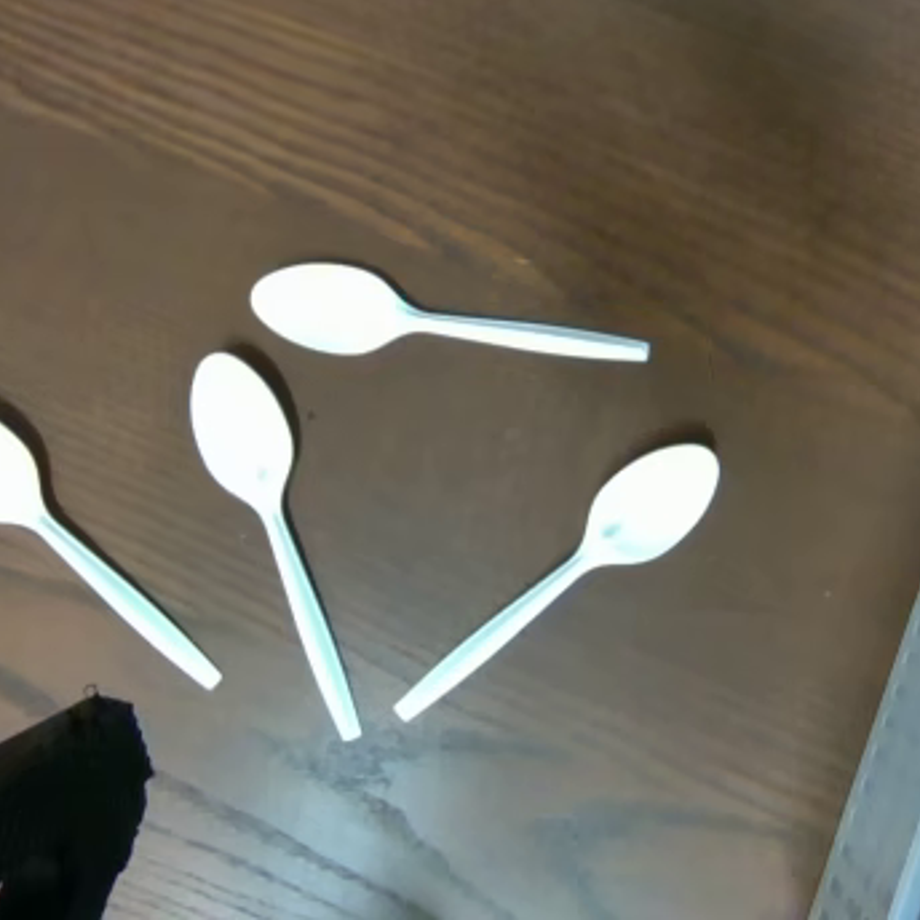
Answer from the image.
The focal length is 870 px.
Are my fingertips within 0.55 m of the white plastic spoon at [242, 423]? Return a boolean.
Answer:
True
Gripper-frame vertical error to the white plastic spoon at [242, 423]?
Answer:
Down: 0.082 m
